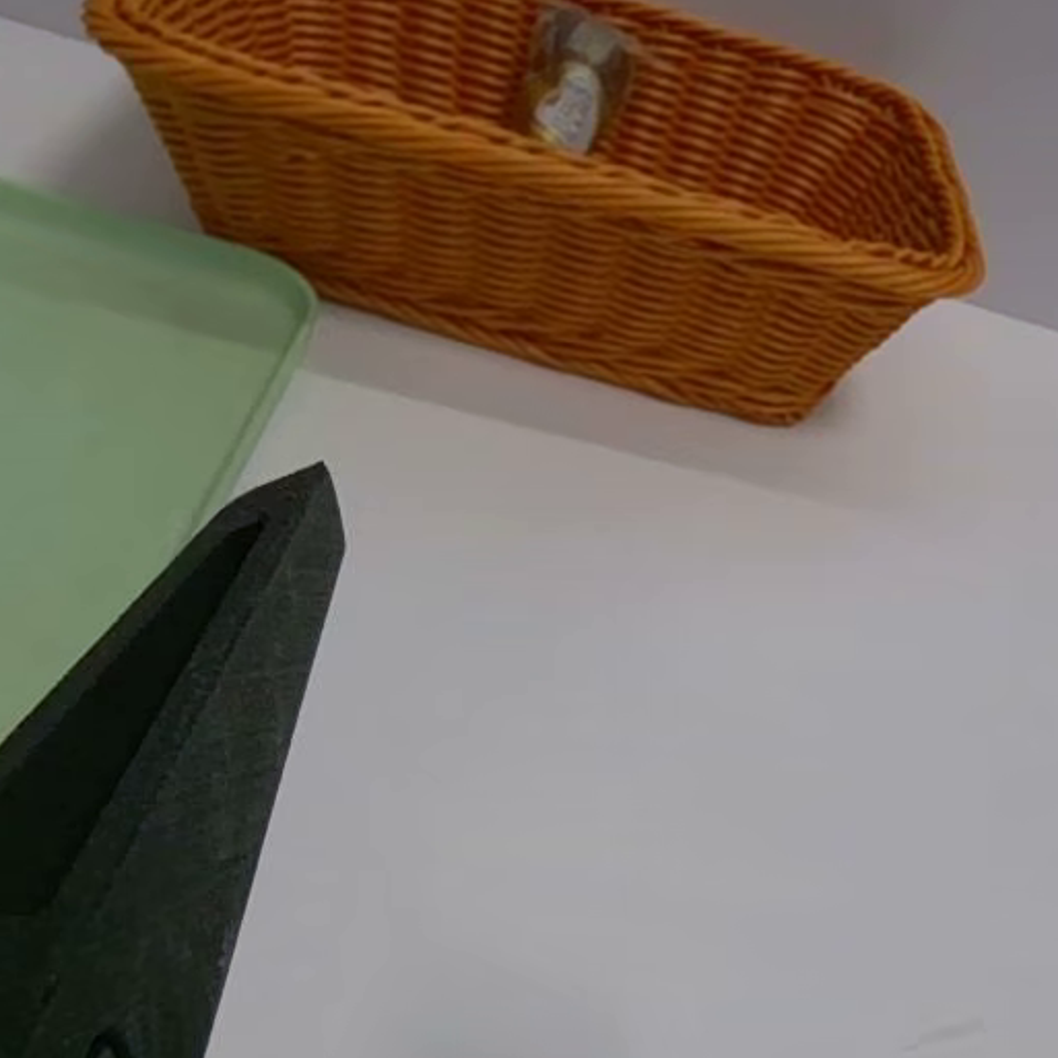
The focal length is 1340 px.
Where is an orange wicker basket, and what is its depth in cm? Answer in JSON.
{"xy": [696, 260], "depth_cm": 43.3}
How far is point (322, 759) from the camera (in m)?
0.32
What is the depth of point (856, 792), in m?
0.36
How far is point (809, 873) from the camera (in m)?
0.34
